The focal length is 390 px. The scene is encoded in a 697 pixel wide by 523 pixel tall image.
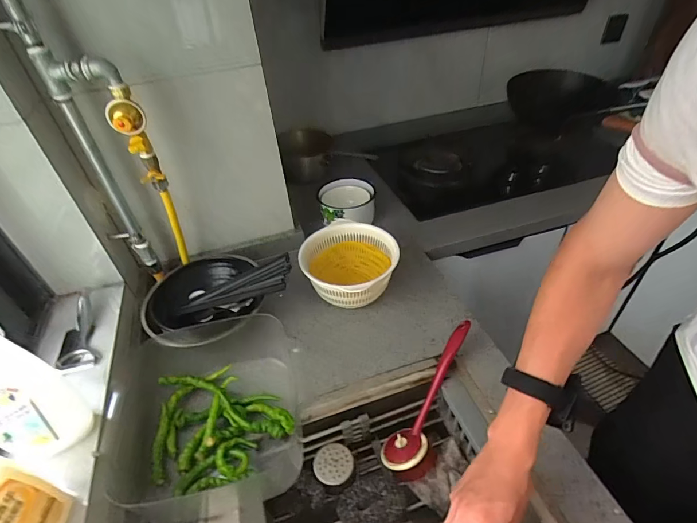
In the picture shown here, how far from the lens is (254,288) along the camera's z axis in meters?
0.704

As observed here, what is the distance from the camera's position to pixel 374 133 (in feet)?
4.438

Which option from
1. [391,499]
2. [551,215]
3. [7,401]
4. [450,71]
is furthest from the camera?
[450,71]

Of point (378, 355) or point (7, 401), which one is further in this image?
point (378, 355)

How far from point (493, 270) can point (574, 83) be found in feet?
2.687

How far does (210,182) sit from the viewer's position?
30.81 inches

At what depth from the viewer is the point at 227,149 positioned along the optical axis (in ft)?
2.443

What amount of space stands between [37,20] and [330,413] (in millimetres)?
716

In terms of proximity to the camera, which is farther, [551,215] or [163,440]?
[551,215]

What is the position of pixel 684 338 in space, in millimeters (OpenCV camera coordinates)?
(429, 99, 494)

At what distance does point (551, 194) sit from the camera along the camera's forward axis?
3.455 feet

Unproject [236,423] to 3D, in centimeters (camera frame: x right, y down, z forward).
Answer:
(-17.1, 24.7, 58.8)

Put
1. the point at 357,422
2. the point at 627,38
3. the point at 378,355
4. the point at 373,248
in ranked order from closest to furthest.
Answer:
the point at 357,422, the point at 378,355, the point at 373,248, the point at 627,38

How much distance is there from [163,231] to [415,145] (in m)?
0.902

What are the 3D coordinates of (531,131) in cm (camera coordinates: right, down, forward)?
(62.0, -44.3, 131.3)

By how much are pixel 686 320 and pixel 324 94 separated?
1.152 meters

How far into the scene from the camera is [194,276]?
786 millimetres

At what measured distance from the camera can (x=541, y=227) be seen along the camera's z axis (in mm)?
997

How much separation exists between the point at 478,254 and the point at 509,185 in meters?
0.273

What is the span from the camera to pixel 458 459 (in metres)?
0.609

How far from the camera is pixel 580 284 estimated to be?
422 millimetres

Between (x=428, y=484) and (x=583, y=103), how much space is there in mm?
1375

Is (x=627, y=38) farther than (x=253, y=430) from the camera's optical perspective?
Yes
